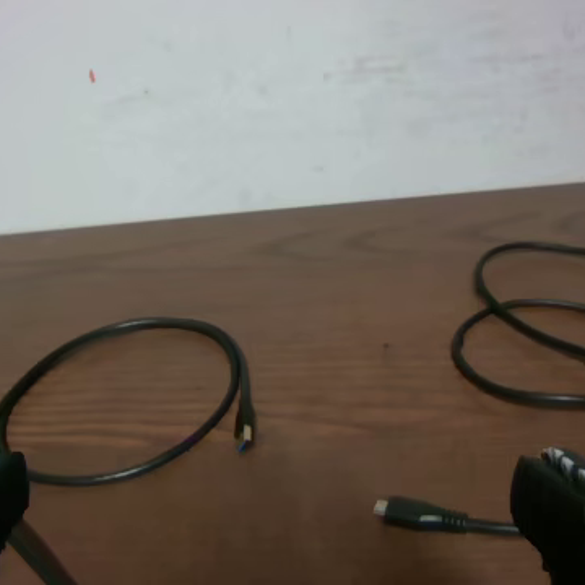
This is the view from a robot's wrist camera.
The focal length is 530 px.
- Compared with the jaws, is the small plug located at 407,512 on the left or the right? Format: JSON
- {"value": "right"}
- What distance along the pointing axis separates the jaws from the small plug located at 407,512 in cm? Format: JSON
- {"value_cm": 12.2}
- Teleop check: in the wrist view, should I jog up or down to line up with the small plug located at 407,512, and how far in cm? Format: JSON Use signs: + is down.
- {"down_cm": 14.7}
